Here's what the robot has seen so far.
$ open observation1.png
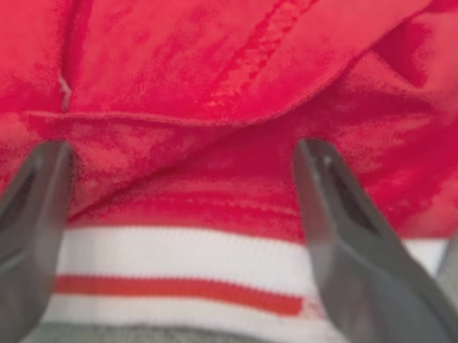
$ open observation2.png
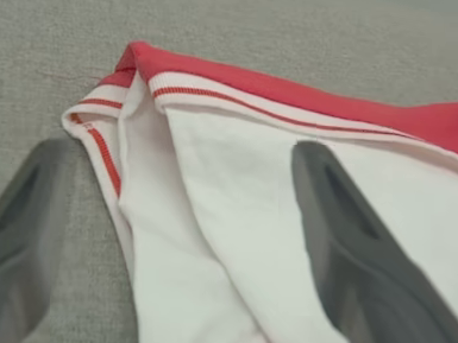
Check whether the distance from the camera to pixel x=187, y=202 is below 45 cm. yes
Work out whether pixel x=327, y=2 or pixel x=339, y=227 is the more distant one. pixel x=327, y=2
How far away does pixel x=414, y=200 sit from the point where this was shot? 22.4 cm
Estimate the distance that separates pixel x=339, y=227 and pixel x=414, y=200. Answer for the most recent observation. 14.8 cm
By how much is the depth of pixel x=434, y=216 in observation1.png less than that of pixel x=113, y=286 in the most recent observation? 7.2 cm
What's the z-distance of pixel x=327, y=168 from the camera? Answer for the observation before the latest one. 9.8 cm
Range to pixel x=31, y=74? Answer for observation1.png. 11.8 cm
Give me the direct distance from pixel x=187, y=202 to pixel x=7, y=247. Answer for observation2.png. 11.9 cm
